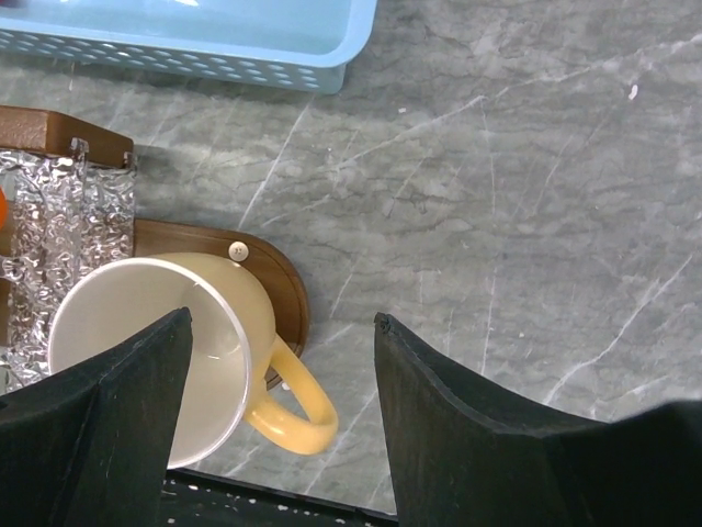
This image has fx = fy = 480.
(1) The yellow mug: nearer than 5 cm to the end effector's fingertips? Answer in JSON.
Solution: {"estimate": false}
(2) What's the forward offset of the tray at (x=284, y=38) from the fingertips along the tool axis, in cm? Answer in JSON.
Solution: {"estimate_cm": 20.3}
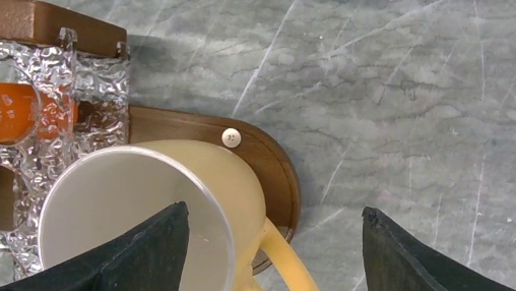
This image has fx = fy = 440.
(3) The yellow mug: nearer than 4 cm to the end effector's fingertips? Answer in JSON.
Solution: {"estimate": false}
